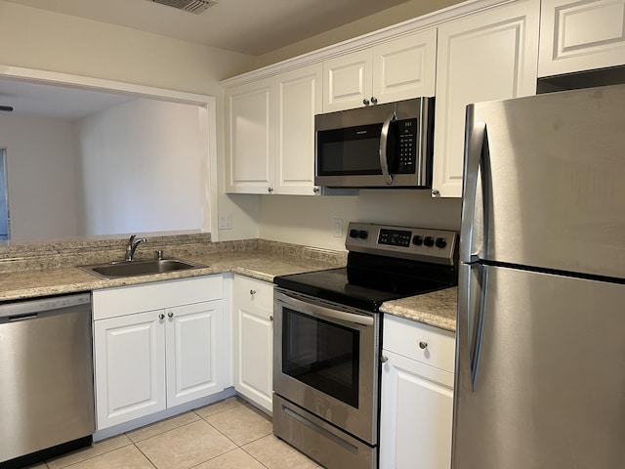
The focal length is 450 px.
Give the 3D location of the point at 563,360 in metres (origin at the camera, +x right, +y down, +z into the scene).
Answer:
(0.66, 0.33, 1.19)

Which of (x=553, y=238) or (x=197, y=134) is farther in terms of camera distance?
(x=197, y=134)

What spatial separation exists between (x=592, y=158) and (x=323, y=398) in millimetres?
1549

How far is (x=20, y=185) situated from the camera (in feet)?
23.7

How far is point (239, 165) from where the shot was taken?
324 cm

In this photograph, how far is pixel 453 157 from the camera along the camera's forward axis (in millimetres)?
1968

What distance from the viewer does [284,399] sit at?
95.2 inches

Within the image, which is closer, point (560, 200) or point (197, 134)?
point (560, 200)

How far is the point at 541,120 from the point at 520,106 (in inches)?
2.7

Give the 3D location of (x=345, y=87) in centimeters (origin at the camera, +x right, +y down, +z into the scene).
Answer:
(17, -78, 240)

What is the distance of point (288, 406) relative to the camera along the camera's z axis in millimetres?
2396

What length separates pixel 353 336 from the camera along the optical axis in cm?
199

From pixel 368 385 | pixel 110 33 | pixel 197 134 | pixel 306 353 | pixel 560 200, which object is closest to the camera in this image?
pixel 560 200

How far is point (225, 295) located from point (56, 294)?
3.16 ft

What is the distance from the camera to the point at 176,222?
15.2 feet

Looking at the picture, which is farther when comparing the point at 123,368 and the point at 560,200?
the point at 123,368

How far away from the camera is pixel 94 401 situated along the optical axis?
94.9 inches

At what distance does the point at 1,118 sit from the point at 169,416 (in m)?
6.33

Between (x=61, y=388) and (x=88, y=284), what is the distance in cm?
53

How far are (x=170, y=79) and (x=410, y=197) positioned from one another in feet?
6.03

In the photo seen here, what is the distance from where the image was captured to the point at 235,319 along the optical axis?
9.43 feet

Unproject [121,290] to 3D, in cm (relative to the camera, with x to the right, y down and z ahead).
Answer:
(-103, 30, 244)

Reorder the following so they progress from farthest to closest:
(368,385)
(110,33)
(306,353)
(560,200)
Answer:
1. (110,33)
2. (306,353)
3. (368,385)
4. (560,200)
